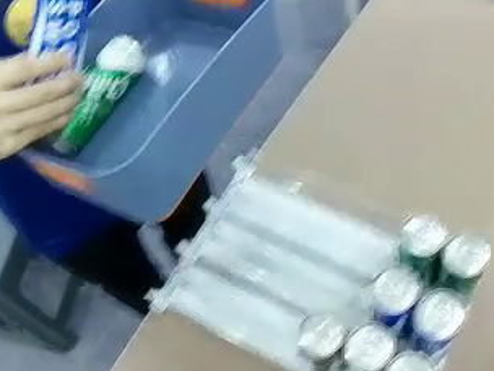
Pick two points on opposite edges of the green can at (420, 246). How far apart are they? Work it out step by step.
Actual size: about 4.6 cm
Opposite edges: (400, 240), (440, 253)
Apparent size = sqrt((440 - 400)^2 + (253 - 240)^2) = 42 px
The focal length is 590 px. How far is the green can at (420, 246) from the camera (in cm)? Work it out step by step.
Depth = focal length * actual size / apparent size = 590 * 4.6 / 42 = 64.6 cm
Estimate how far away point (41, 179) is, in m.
0.758
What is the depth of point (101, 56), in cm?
58.1
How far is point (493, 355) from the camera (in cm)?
71.5
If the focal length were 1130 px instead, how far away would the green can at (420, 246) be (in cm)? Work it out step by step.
Depth = focal length * actual size / apparent size = 1130 * 4.6 / 42 = 123.8 cm
